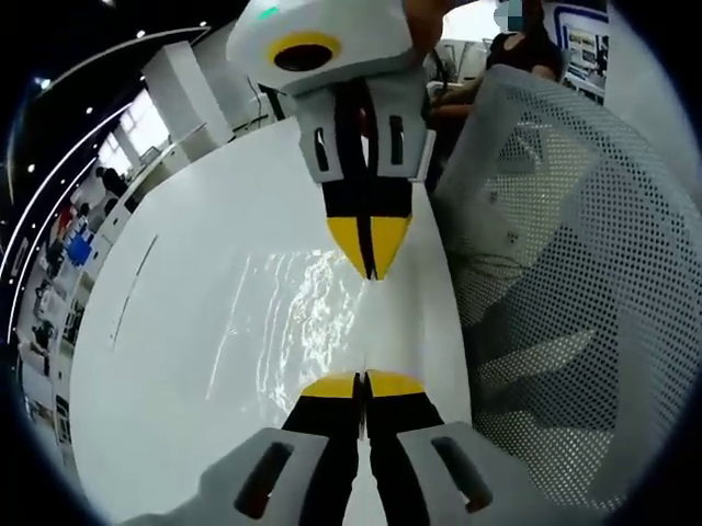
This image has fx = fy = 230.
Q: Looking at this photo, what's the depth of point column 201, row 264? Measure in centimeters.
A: 28.3
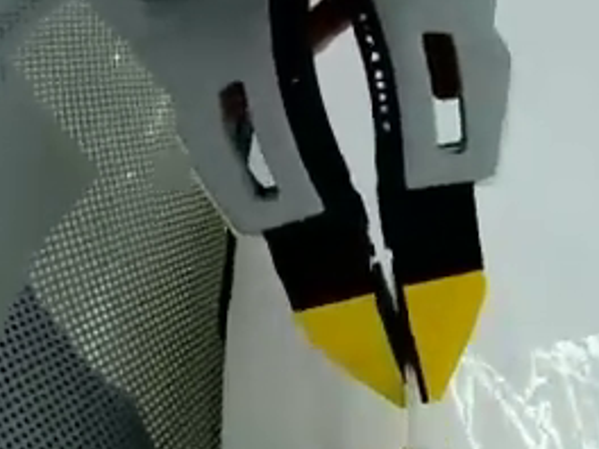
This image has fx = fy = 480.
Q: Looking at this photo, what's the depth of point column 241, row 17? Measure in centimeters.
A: 9.2
